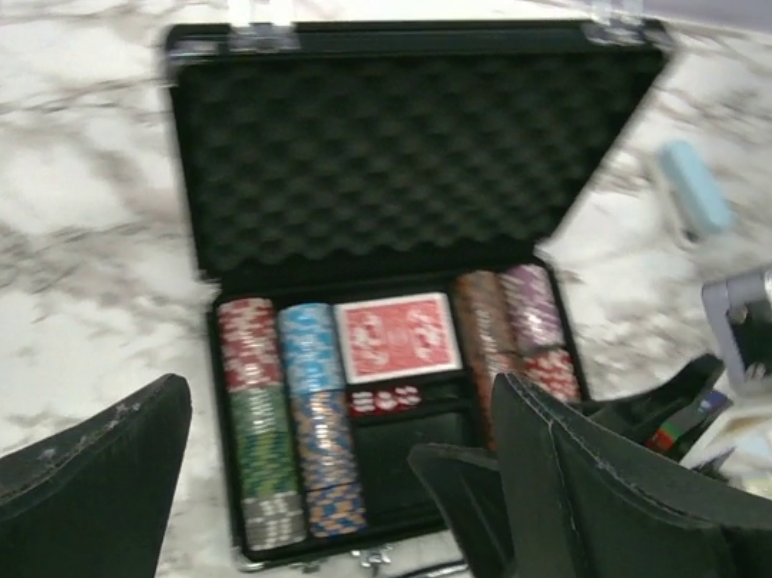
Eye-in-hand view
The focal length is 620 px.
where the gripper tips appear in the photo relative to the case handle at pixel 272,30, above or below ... Below.
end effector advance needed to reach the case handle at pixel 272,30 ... 22.0 cm.
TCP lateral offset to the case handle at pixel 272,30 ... Left 4.1 cm.
